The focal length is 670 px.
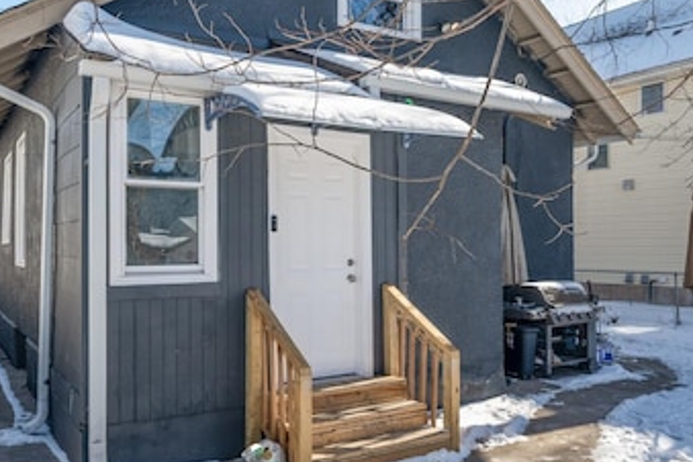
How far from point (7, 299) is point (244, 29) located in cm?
554

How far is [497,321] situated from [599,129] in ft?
11.5

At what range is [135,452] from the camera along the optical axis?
4556 mm

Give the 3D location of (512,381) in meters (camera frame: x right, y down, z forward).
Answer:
(1.75, 1.60, 7.66)

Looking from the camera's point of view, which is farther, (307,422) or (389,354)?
(389,354)

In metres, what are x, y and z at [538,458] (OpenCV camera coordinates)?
(1.37, 1.64, 5.23)

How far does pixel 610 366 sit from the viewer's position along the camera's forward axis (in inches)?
337

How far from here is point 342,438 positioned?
490 cm

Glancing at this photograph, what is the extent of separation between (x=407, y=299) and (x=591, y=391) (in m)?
2.56

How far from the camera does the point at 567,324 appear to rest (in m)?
7.91

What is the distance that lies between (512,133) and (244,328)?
5064 mm

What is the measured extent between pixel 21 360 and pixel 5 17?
4.67 m

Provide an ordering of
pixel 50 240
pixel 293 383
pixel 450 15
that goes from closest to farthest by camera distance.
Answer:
1. pixel 293 383
2. pixel 50 240
3. pixel 450 15

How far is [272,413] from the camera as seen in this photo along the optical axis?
482cm

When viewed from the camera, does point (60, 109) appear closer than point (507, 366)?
Yes

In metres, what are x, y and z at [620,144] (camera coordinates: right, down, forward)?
(6.52, -2.14, 16.88)

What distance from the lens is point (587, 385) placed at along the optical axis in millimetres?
7607

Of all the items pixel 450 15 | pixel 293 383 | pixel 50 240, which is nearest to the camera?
pixel 293 383

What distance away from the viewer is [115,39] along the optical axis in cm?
414

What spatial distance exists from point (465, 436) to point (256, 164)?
2.76 m

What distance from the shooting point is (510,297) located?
7948mm

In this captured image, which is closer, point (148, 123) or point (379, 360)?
point (148, 123)

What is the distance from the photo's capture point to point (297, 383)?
14.5 feet
